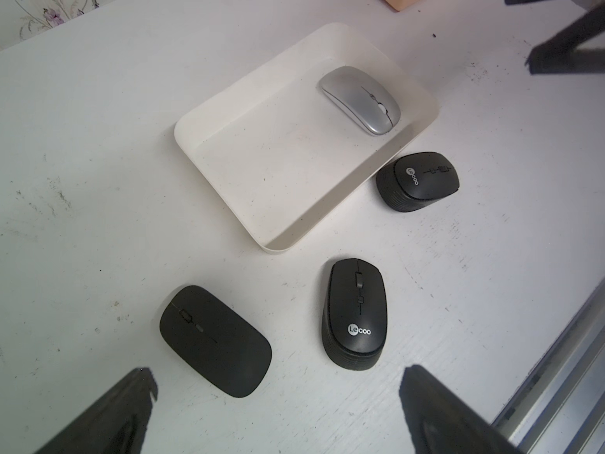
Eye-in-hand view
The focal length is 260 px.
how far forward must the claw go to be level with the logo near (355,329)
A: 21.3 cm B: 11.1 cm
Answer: B
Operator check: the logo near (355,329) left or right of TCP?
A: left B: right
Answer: B
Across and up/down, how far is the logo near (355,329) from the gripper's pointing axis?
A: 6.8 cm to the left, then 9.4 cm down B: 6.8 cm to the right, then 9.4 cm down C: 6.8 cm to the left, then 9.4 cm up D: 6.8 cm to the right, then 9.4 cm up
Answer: B
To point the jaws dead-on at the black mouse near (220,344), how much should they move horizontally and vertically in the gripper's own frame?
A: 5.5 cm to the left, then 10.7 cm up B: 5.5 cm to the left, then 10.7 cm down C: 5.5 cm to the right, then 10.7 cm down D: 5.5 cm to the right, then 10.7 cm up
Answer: B
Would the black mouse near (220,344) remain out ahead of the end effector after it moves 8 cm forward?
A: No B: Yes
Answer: B
